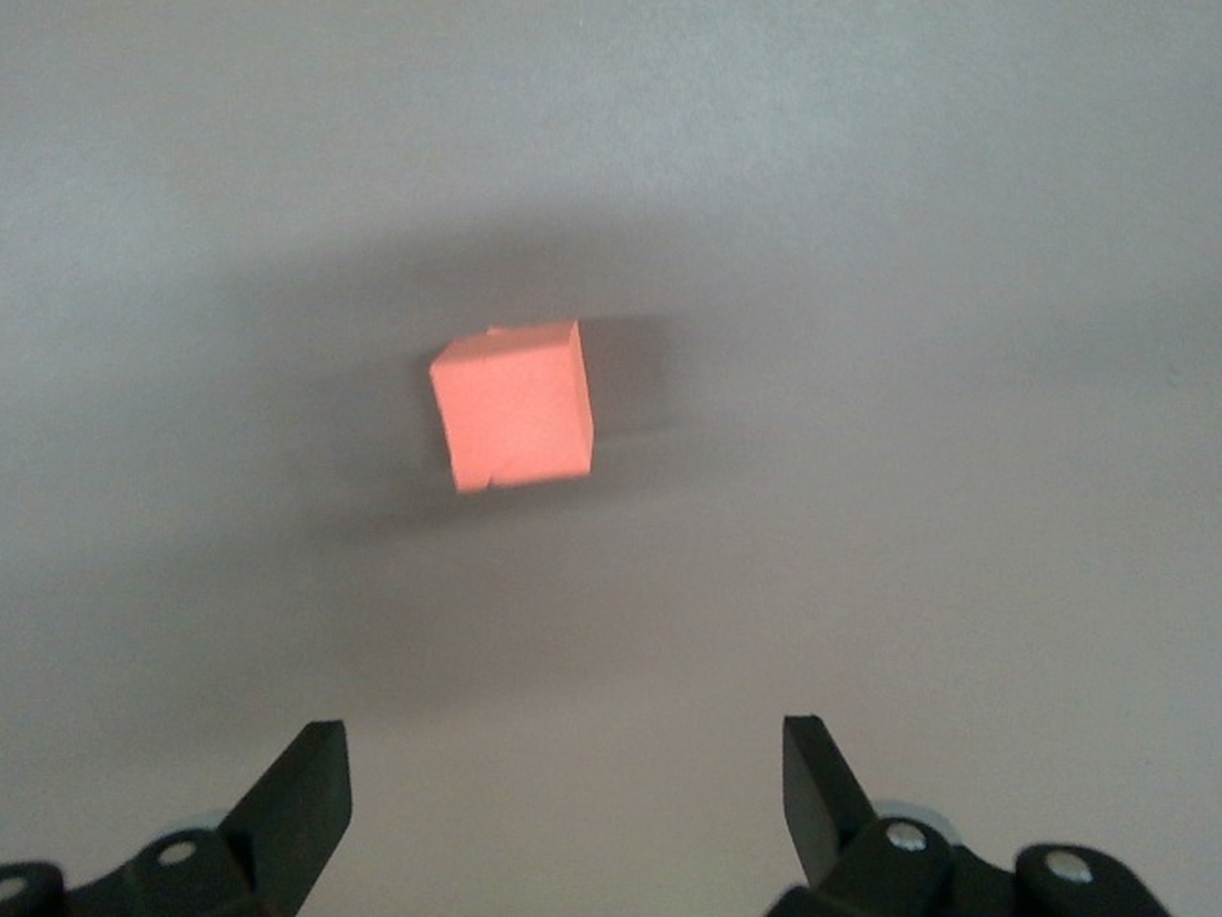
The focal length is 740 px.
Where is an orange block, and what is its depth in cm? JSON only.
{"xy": [510, 392], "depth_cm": 32.8}
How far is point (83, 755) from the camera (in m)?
0.468
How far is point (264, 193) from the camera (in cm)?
35.0
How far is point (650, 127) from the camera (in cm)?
34.0
